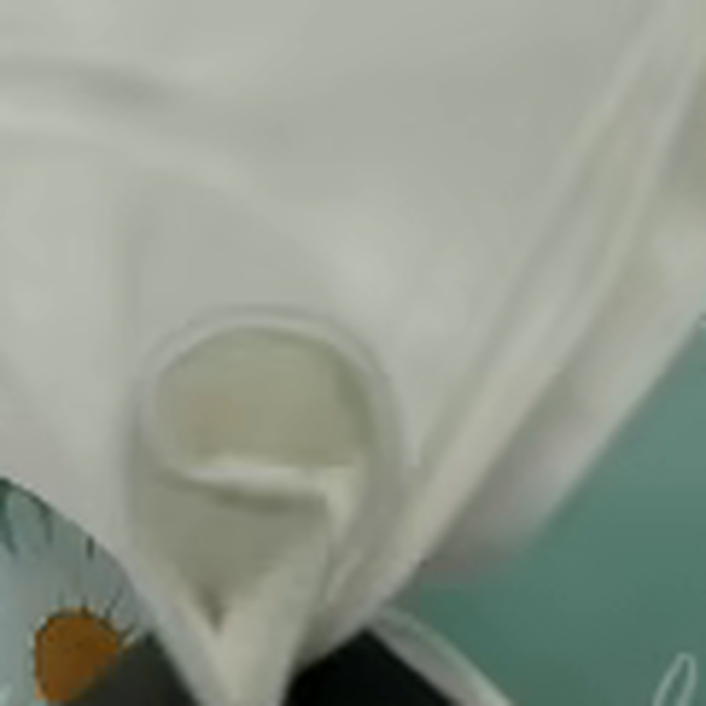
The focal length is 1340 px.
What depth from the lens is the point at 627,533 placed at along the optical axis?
36.0 centimetres

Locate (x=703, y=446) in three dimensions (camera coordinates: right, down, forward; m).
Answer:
(0.089, 0.024, 0.352)

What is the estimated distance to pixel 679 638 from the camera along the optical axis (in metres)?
0.358

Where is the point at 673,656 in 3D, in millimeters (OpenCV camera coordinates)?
(84, 80, 359)

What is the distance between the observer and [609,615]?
36.3 centimetres

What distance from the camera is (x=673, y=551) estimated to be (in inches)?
14.03

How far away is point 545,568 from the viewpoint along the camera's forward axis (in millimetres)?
369

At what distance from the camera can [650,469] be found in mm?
357

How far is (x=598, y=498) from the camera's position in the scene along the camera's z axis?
362 millimetres

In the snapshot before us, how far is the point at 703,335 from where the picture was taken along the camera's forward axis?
13.72 inches

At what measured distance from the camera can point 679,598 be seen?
35.7cm
